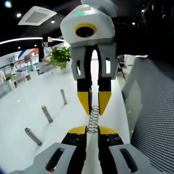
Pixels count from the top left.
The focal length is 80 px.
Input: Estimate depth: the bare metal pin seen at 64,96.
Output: approximately 27.0 centimetres
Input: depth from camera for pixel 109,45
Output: approximately 11.1 centimetres
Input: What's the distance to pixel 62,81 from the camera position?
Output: approximately 56.5 centimetres
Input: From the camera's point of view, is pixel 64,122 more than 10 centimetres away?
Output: yes
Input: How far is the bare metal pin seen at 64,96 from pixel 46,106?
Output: approximately 9.7 centimetres
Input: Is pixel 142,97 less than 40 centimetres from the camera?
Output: yes
